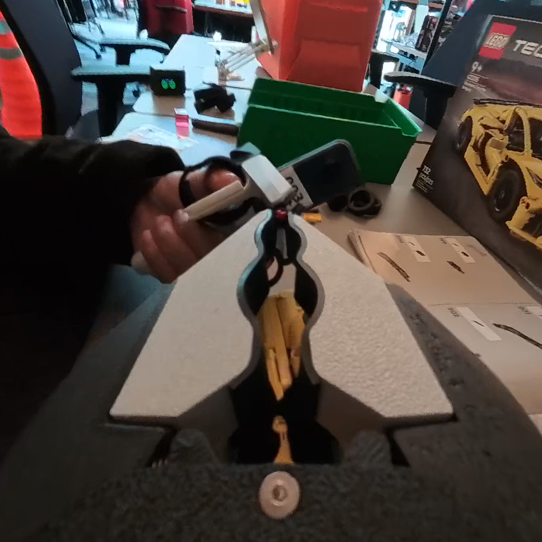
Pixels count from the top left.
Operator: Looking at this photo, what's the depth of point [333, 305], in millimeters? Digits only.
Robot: 89
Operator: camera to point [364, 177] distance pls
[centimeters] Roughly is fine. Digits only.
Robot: 60
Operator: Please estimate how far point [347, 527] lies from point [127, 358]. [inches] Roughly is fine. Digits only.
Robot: 2
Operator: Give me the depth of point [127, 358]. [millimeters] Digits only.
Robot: 77
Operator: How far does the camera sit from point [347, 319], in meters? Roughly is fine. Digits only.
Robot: 0.08
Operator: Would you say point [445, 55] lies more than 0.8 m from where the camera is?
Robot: yes
